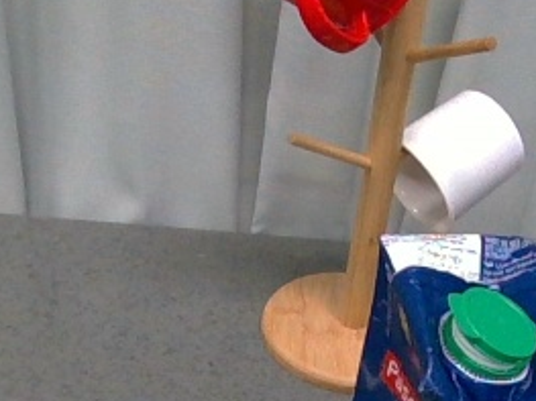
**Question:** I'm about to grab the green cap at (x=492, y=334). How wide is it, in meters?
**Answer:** ~0.030 m.

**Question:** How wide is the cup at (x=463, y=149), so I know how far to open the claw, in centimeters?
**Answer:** ~6.2 cm.

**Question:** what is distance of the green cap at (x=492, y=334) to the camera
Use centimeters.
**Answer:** ~27.1 cm.

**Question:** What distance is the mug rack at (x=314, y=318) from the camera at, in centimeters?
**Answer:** ~59.2 cm.

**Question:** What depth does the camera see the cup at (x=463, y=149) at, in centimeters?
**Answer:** ~50.6 cm.

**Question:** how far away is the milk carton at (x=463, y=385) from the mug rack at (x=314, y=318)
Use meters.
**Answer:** ~0.322 m.

